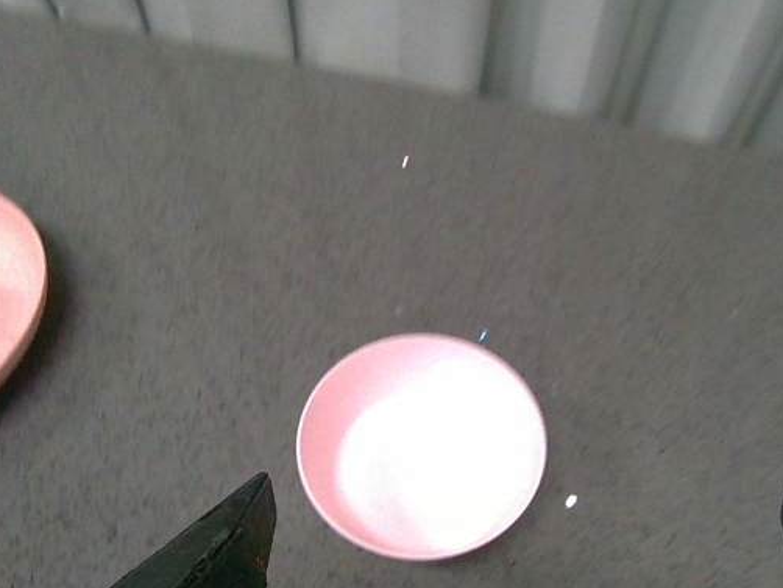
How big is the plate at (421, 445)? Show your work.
Actual span ≈ 12.2 cm
Edges: (297, 446), (545, 446)
Apparent span = 545 - 297 = 248 px
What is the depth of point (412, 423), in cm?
35.5
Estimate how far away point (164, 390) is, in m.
0.358
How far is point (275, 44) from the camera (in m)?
0.556
